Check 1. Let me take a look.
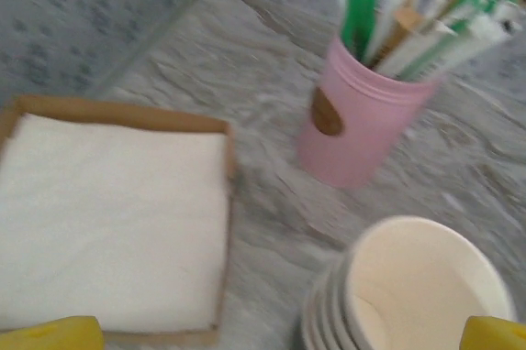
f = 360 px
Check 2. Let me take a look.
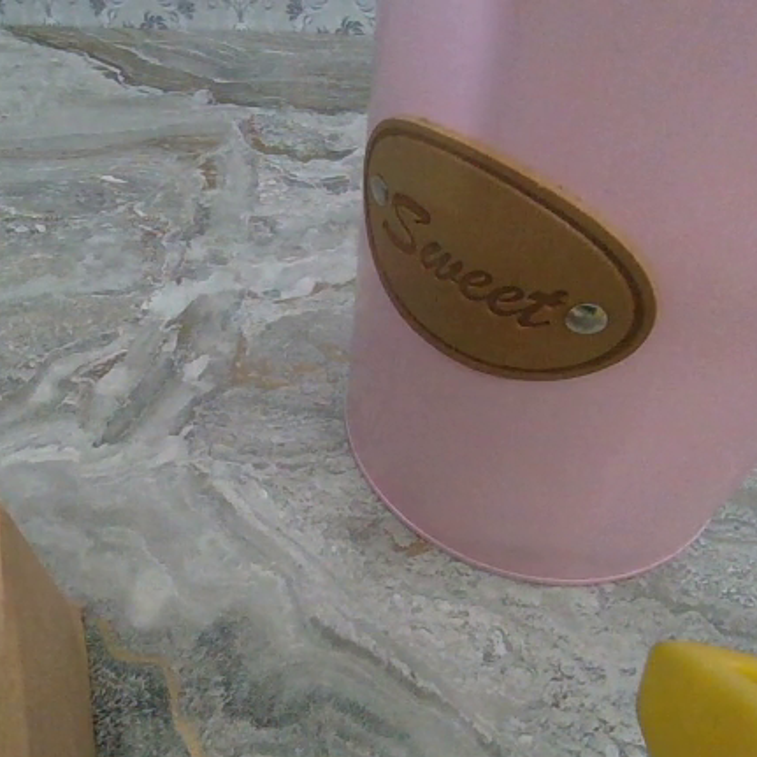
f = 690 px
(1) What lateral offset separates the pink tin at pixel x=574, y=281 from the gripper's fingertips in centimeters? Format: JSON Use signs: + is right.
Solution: {"right_cm": 4.1}
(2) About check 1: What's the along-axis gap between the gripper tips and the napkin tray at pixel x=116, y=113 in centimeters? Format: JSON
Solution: {"value_cm": 28.9}
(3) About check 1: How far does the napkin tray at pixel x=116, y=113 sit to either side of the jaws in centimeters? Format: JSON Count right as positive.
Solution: {"right_cm": -16.4}
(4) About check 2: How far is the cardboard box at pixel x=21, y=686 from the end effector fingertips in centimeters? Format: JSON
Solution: {"value_cm": 4.4}
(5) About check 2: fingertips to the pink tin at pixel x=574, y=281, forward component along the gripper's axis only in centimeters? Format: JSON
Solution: {"value_cm": 3.2}
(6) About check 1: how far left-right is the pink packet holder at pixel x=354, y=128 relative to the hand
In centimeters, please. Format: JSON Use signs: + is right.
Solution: {"right_cm": 7.0}
